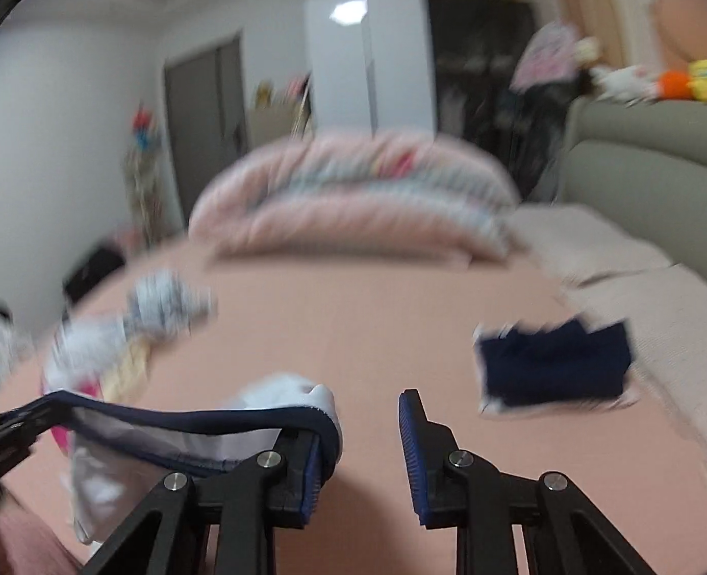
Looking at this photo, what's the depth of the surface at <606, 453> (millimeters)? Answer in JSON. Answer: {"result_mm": 240}
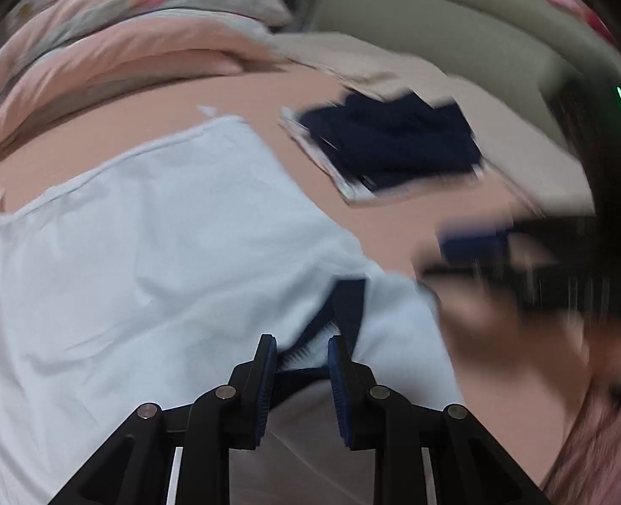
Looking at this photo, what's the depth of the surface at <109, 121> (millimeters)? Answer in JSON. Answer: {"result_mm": 302}
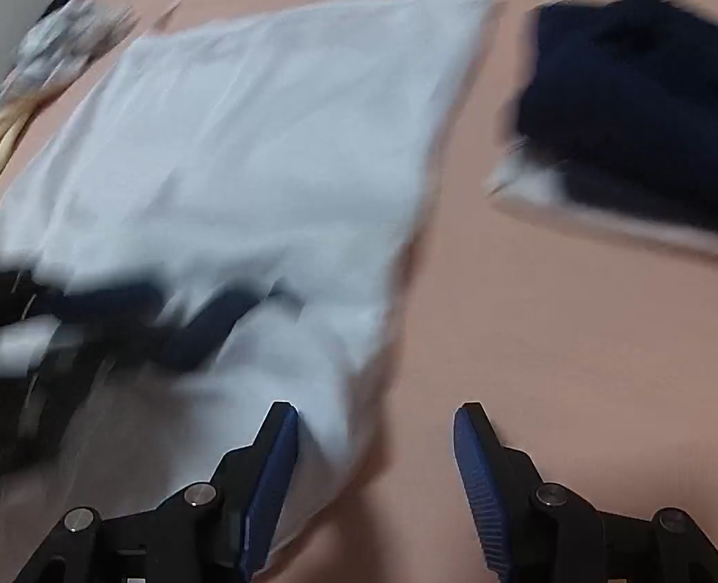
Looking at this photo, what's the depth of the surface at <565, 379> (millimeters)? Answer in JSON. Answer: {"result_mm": 100}
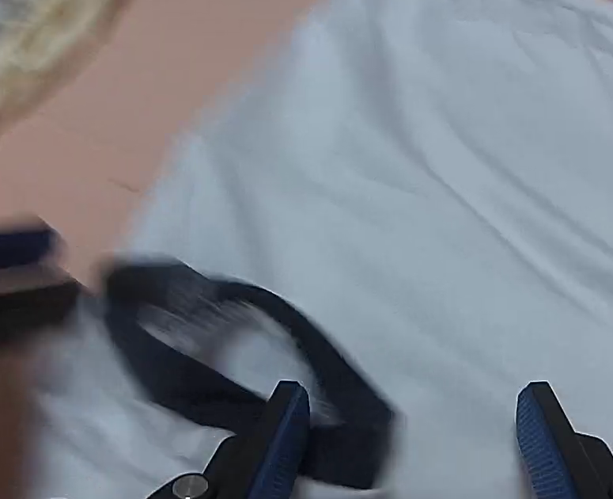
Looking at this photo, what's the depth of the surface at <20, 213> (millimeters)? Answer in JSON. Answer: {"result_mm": 201}
